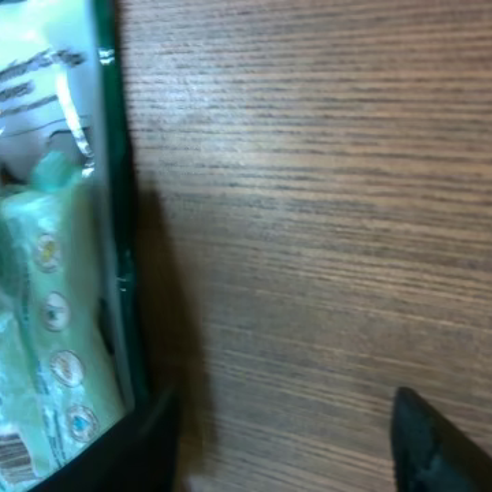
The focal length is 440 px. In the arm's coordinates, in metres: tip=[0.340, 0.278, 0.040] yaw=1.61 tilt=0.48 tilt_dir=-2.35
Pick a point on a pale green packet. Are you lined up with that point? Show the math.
Pale green packet: pixel (14, 258)
Going straight down, the gripper lands at: (338, 342)
Offset right in the picture ≈ -0.111 m
Offset up in the picture ≈ 0.024 m
Picture right, in the arm's axes = (cos(yaw), sin(yaw)) = (cos(1.61), sin(1.61)) = (-0.039, 0.999)
Picture up, in the arm's axes = (-sin(yaw), cos(yaw)) = (-0.999, -0.039)
Move = offset right × picture right + offset up × picture up = -0.111 × (-0.039, 0.999) + 0.024 × (-0.999, -0.039) = (-0.020, -0.112) m
Target = tip + move = (0.340, 0.278) + (-0.020, -0.112) = (0.320, 0.166) m
Distance to move = √((-0.020)² + (-0.112)²) = 0.114 m
Lined up (within 0.02 m)? 0.114 ≥ 0.02, so no
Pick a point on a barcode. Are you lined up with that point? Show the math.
Barcode: pixel (6, 446)
Going straight down, the gripper lands at: (338, 342)
Offset right in the picture ≈ -0.125 m
Offset up in the picture ≈ -0.049 m
Picture right, in the arm's axes = (cos(yaw), sin(yaw)) = (cos(1.61), sin(1.61)) = (-0.039, 0.999)
Picture up, in the arm's axes = (-sin(yaw), cos(yaw)) = (-0.999, -0.039)
Move = offset right × picture right + offset up × picture up = -0.125 × (-0.039, 0.999) + (-0.049) × (-0.999, -0.039) = (0.054, -0.123) m
Target = tip + move = (0.340, 0.278) + (0.054, -0.123) = (0.394, 0.155) m
Distance to move = √(0.054² + (-0.123)²) = 0.134 m
Lined up (within 0.02 m)? 0.134 ≥ 0.02, so no
